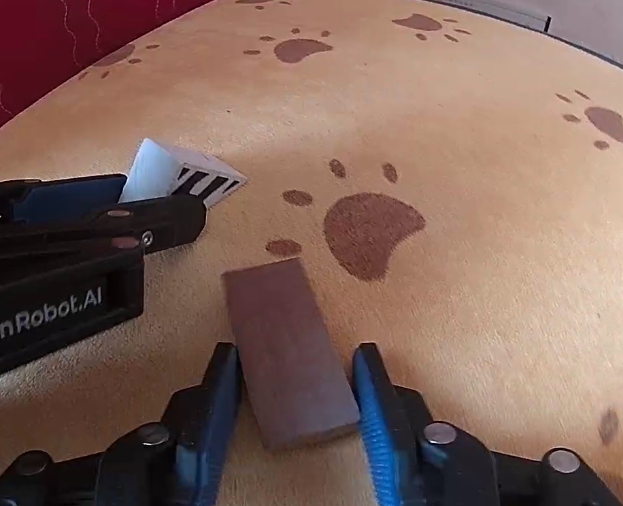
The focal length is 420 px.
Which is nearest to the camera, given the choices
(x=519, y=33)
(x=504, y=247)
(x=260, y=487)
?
(x=260, y=487)

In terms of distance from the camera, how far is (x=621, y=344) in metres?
0.125

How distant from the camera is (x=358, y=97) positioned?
225mm

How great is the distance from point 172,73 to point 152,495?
10.52 inches

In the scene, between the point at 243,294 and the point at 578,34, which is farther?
the point at 578,34

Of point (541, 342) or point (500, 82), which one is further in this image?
point (500, 82)

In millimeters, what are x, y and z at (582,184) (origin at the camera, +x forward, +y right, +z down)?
(178, 137, -34)

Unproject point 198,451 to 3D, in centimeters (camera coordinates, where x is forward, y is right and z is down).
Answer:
(7.5, -2.2, 4.0)

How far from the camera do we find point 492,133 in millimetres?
203

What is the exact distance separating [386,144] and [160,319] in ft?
0.430

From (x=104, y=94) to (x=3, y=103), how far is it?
91 mm

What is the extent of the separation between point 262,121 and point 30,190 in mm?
125

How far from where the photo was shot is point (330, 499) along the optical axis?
0.103 metres

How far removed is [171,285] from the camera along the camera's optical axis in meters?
0.150

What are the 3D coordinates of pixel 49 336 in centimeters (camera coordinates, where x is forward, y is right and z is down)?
(7.2, -5.3, 1.7)

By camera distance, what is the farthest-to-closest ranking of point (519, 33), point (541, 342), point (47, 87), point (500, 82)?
point (519, 33) > point (47, 87) > point (500, 82) > point (541, 342)

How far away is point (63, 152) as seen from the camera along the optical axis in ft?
0.687

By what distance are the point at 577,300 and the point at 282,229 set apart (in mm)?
121

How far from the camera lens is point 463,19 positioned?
1.030ft

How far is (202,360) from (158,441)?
5.7 cm

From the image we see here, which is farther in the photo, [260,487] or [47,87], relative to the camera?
[47,87]

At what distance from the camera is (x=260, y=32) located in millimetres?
295

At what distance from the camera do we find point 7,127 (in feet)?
0.778
